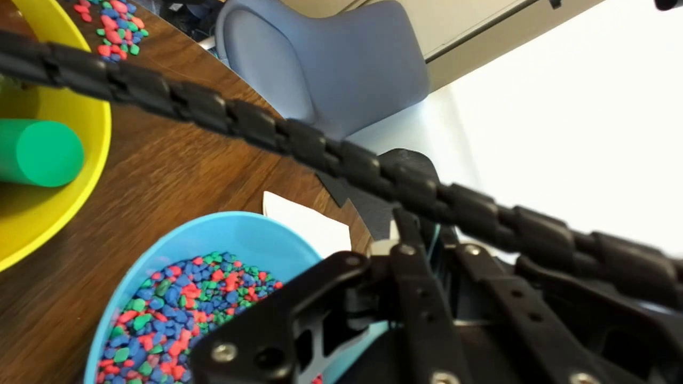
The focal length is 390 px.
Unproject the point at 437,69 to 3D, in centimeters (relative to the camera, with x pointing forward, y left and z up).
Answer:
(179.2, -42.6, 57.0)

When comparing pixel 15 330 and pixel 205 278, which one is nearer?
pixel 15 330

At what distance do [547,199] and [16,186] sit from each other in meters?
1.58

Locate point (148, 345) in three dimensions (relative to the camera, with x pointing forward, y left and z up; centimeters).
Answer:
(19.8, 10.0, -7.7)

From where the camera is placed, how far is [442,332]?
0.272ft

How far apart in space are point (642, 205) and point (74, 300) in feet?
5.24

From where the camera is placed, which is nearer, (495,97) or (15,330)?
(15,330)

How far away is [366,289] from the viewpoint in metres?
0.12

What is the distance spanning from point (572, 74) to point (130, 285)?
166.6 centimetres

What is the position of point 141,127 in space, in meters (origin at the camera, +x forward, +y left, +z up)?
(0.276, 0.143, 0.046)

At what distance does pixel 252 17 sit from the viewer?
1482 mm

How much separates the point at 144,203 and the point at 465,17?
176.5 centimetres

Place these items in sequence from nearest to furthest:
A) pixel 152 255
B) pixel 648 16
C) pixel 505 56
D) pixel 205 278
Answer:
pixel 152 255 < pixel 205 278 < pixel 648 16 < pixel 505 56

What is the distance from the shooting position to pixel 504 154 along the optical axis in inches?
61.65

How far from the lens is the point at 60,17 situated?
189 millimetres

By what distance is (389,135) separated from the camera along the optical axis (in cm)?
185.5

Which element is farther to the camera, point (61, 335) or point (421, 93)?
point (421, 93)

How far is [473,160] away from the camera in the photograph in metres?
1.63

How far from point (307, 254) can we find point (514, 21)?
5.544 feet

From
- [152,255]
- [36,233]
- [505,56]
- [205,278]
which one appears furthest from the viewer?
[505,56]

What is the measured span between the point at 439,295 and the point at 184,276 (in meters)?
0.18

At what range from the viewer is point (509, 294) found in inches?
3.82

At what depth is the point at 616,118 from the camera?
137.7 cm
